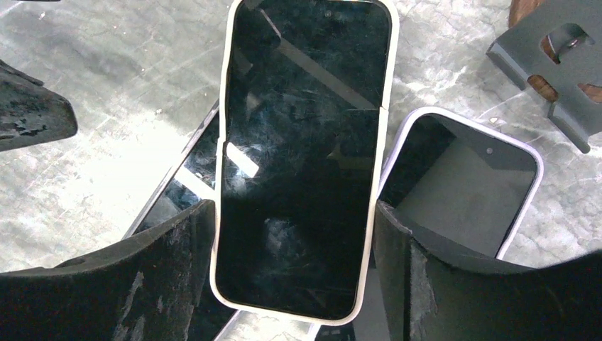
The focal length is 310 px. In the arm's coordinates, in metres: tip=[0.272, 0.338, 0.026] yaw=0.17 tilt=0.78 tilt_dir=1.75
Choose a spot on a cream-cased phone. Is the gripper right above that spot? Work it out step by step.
Cream-cased phone: pixel (302, 157)
Spot straight below the gripper: (294, 207)
Error right in the picture ≈ 0.004 m
Error up in the picture ≈ 0.025 m
Picture right, in the arm's axes = (cos(yaw), sin(yaw)) = (cos(0.17), sin(0.17)) = (0.986, 0.169)
Picture up, in the arm's axes = (-sin(yaw), cos(yaw)) = (-0.169, 0.986)
Move = error right * picture right + error up * picture up = 0.004 * (0.986, 0.169) + 0.025 * (-0.169, 0.986) = (0.000, 0.025) m
New position = tip + move = (0.272, 0.338) + (0.000, 0.025) = (0.272, 0.363) m
Distance to move = sqrt(0.000^2 + 0.025^2) = 0.025 m
Lined up (within 0.02 m)? 0.025 >= 0.02, so no
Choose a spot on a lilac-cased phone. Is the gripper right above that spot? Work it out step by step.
Lilac-cased phone: pixel (461, 185)
Spot straight below the gripper: (294, 207)
Error right in the picture ≈ 0.085 m
Error up in the picture ≈ 0.010 m
Picture right, in the arm's axes = (cos(yaw), sin(yaw)) = (cos(0.17), sin(0.17)) = (0.986, 0.169)
Picture up, in the arm's axes = (-sin(yaw), cos(yaw)) = (-0.169, 0.986)
Move = error right * picture right + error up * picture up = 0.085 * (0.986, 0.169) + 0.010 * (-0.169, 0.986) = (0.082, 0.024) m
New position = tip + move = (0.272, 0.338) + (0.082, 0.024) = (0.354, 0.362) m
Distance to move = sqrt(0.082^2 + 0.024^2) = 0.085 m
Lined up (within 0.02 m)? 0.085 >= 0.02, so no
